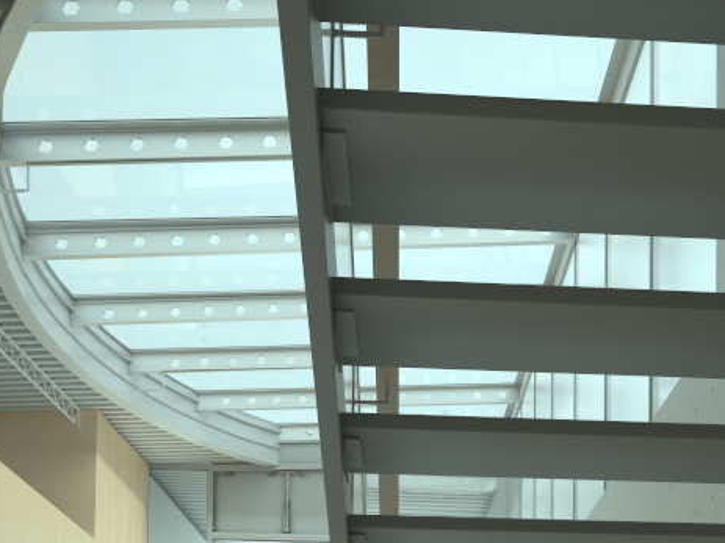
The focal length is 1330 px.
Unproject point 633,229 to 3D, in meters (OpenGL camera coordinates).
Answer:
(0.59, 0.10, -3.07)

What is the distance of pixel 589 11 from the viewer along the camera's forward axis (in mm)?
2635

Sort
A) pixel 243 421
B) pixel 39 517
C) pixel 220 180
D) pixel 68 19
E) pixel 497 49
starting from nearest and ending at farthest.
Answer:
pixel 68 19, pixel 497 49, pixel 220 180, pixel 39 517, pixel 243 421

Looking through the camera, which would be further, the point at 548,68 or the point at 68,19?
the point at 548,68

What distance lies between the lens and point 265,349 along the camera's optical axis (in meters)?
15.0

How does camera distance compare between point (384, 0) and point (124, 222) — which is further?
point (124, 222)

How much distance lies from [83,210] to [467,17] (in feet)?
29.9

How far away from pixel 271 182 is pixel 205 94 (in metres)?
1.40

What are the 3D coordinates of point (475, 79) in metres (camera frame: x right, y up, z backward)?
(0.76, 1.19, -9.62)

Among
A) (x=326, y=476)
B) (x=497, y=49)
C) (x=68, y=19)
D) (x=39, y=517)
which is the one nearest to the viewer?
(x=326, y=476)

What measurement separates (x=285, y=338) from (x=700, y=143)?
12.1 metres

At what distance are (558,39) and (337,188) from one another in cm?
648

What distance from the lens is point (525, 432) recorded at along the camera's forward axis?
3.44 metres

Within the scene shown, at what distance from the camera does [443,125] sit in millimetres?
2701

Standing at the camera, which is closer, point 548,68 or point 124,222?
point 548,68

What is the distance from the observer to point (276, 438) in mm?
18089

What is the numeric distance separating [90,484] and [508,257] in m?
5.42

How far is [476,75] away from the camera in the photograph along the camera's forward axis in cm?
959

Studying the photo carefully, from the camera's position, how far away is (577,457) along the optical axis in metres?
3.65

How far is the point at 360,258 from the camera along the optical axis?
1259 centimetres

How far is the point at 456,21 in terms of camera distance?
2691mm

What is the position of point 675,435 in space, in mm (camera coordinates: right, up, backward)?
(794, -388, -3429)

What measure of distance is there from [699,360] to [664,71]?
4.82 meters
